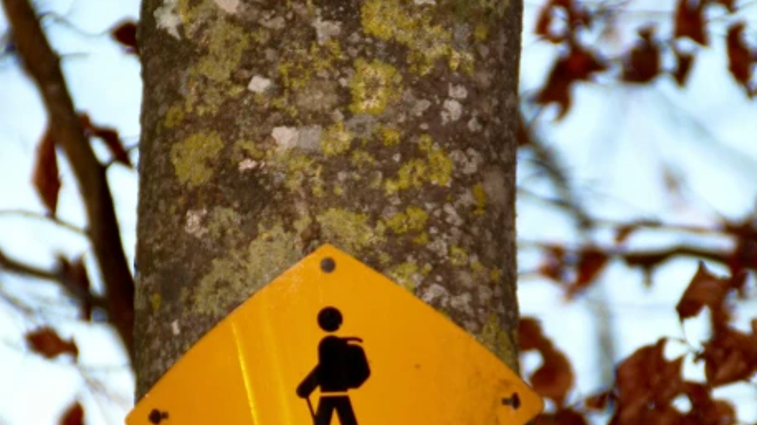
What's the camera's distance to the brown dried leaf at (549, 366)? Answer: about 1187 mm
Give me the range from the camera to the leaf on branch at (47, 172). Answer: about 1114 mm
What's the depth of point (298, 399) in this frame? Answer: about 721 mm
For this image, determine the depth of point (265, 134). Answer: about 726 mm
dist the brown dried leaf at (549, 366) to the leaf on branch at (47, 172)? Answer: about 349 mm
